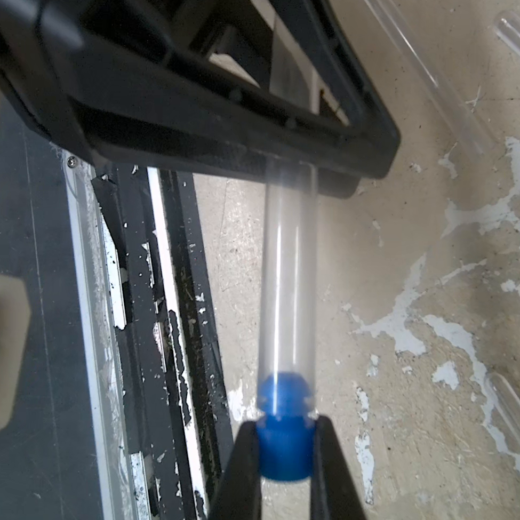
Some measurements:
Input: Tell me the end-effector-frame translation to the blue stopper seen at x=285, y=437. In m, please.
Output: 0.001m to the right, 0.011m up and 0.007m back
